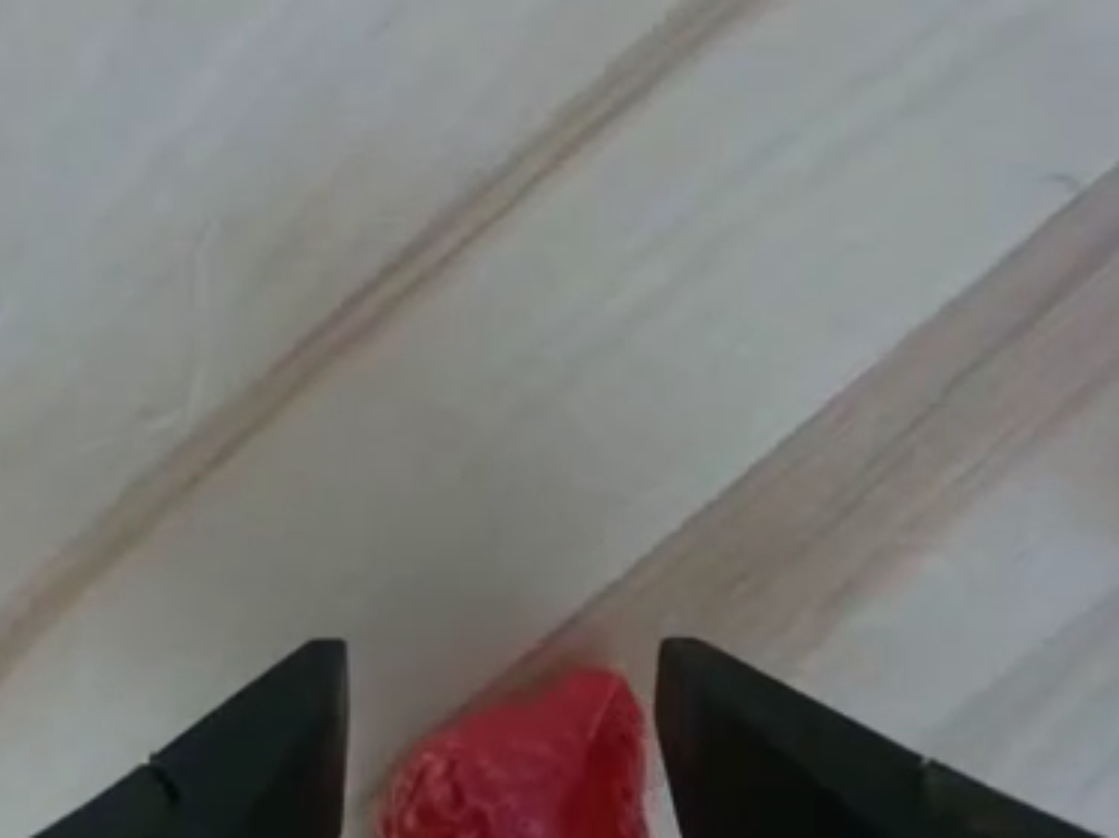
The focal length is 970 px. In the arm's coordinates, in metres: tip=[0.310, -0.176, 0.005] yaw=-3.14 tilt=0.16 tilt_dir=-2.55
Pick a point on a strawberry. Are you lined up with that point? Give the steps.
Strawberry: pixel (525, 818)
Spot straight below the gripper: (492, 656)
Error right in the picture ≈ 0.000 m
Error up in the picture ≈ -0.011 m
Picture right, in the arm's axes = (cos(yaw), sin(yaw)) = (cos(-3.14), sin(-3.14)) = (-1.000, -0.002)
Picture up, in the arm's axes = (-sin(yaw), cos(yaw)) = (0.002, -1.000)
Move = error right × picture right + error up × picture up = 0.000 × (-1.000, -0.002) + (-0.011) × (0.002, -1.000) = (0.000, 0.011) m
New position = tip + move = (0.310, -0.176) + (0.000, 0.011) = (0.310, -0.165) m
Distance to move = √(0.000² + 0.011²) = 0.011 m
Lined up (within 0.02 m)? 0.011 < 0.02, so yes
